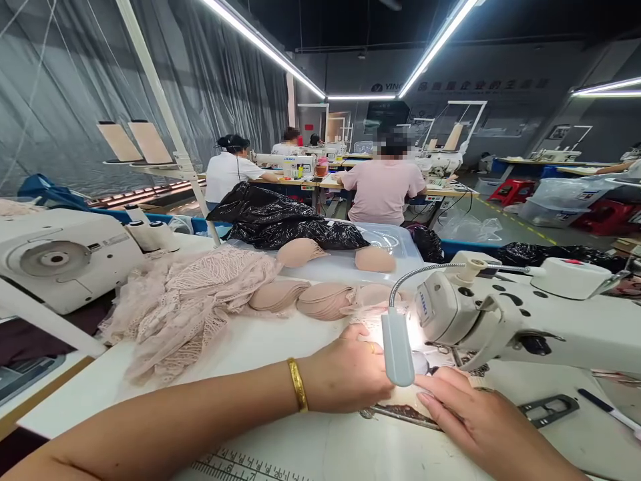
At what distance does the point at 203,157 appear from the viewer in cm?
299.0

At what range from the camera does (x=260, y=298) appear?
1.298 feet

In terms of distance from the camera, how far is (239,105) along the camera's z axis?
319.6cm

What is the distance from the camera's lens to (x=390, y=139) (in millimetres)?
4832

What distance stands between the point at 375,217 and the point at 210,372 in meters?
1.197

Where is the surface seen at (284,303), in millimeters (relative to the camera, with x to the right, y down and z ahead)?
(-70, 161, 397)

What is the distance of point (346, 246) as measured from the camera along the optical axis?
22.26 inches

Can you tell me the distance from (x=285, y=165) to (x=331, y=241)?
135.0 centimetres

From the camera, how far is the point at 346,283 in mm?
457

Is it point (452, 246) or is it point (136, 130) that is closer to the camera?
point (136, 130)

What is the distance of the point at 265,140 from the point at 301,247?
459.6 centimetres

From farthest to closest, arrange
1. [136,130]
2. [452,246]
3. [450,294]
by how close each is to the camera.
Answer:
1. [452,246]
2. [136,130]
3. [450,294]

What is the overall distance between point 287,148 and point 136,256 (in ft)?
7.320

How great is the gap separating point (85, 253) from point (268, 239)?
1.120ft

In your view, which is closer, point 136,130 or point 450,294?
point 450,294

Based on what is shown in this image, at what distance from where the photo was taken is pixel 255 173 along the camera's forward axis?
4.529 ft

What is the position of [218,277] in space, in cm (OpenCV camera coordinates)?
(-20.9, 10.2, 41.8)

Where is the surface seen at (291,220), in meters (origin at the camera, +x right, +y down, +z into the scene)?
(-0.085, -0.076, 0.590)

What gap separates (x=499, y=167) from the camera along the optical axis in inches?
143.46

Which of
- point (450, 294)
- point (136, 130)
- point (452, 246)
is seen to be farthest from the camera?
point (452, 246)

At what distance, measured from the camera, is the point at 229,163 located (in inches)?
51.65

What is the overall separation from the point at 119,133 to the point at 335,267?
0.673 meters
